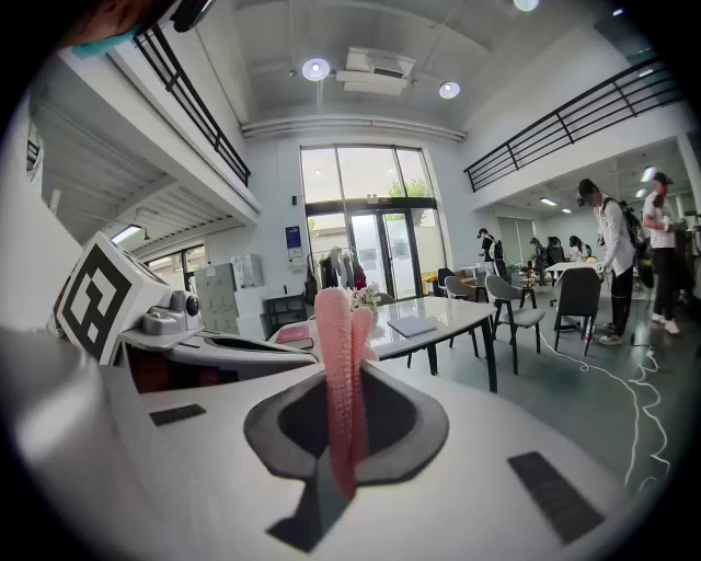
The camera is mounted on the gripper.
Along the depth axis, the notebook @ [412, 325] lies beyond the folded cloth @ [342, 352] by 0.63 m.
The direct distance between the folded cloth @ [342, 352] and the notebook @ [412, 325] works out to 0.71 m.
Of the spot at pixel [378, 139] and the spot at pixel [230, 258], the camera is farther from the spot at pixel [378, 139].
